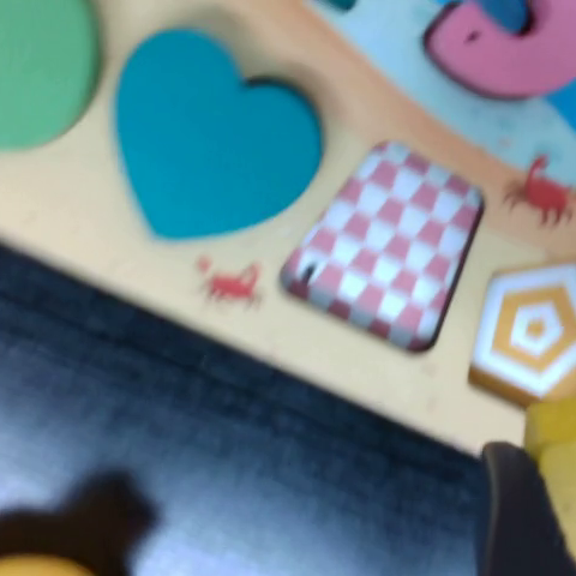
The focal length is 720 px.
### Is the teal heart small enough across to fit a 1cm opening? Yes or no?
no

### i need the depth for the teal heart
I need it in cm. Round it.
11cm

